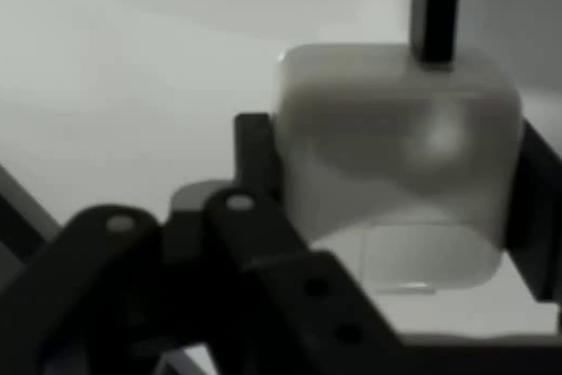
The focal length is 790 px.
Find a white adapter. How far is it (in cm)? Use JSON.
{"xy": [397, 130], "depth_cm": 14.1}
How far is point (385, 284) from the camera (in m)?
0.150
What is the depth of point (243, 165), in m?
0.144
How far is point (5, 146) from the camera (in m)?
0.271
